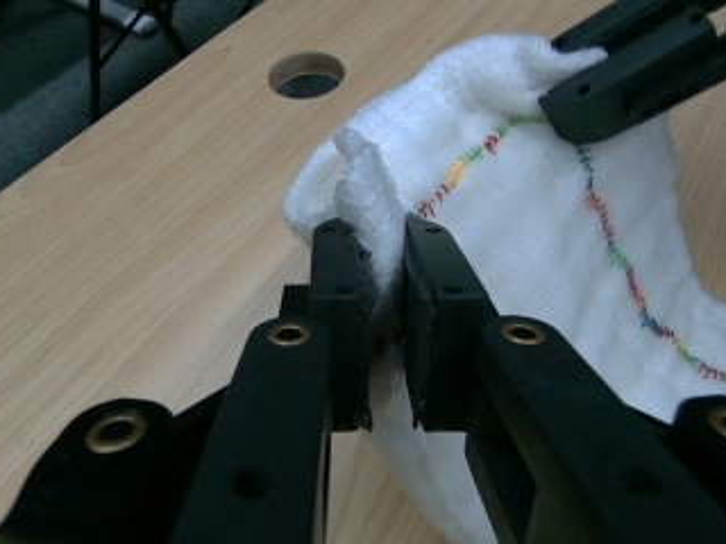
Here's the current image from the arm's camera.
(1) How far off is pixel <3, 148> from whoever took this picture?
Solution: 51.2 in
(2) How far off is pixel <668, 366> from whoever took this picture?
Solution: 7.2 in
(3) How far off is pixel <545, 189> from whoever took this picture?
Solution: 5.7 in
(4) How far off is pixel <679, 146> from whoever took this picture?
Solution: 10.6 in
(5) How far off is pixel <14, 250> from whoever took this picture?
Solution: 9.7 in
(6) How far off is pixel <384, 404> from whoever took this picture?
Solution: 4.0 in
